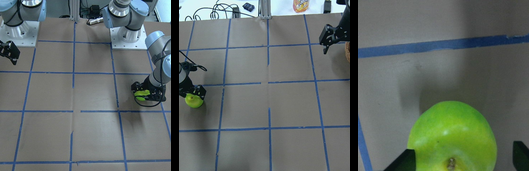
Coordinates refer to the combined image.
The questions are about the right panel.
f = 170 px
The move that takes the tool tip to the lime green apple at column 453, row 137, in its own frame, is 9 millimeters left, 20 millimeters up and 26 millimeters back.
